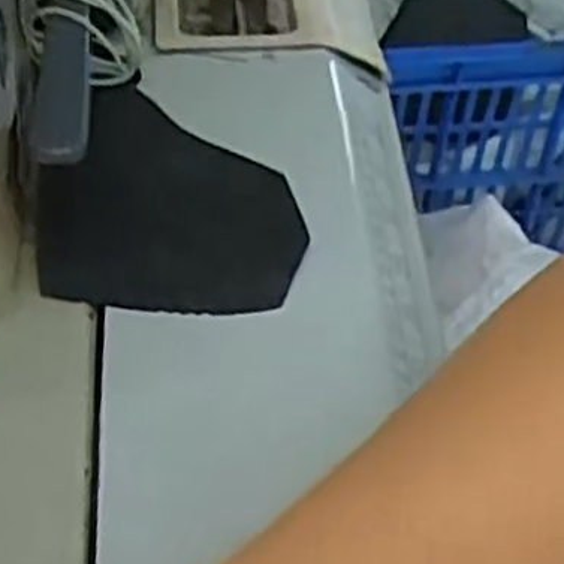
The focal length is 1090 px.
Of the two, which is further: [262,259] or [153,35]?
[153,35]

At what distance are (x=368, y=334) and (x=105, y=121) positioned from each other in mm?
137

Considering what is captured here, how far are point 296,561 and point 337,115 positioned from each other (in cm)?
23.6

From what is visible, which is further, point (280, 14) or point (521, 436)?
point (280, 14)

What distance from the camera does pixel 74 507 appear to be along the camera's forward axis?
0.320 m

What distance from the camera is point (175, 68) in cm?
45.8

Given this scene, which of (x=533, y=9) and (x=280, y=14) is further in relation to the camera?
(x=533, y=9)

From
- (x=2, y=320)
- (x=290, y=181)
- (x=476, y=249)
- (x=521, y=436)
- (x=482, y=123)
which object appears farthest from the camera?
(x=482, y=123)

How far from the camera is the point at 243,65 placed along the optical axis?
1.512 feet

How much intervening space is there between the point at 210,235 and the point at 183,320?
4.2 centimetres

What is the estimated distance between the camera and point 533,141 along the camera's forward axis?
793 millimetres

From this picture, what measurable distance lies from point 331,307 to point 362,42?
161mm

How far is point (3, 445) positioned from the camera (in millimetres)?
337

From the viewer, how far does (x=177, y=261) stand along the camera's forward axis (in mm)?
388

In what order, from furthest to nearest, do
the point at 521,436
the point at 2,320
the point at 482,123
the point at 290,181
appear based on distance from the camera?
the point at 482,123 > the point at 290,181 > the point at 2,320 > the point at 521,436

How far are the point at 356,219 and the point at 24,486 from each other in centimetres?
15.9

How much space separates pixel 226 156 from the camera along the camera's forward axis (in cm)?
41.5

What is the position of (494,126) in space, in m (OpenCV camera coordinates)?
(0.145, -0.106, 0.770)

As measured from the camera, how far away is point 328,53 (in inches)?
18.51

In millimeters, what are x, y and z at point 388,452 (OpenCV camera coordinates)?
(26, 43, 273)

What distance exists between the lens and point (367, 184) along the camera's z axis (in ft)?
1.398

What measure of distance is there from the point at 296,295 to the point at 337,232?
34 millimetres

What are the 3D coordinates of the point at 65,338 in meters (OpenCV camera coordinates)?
(-0.074, 0.019, 0.365)
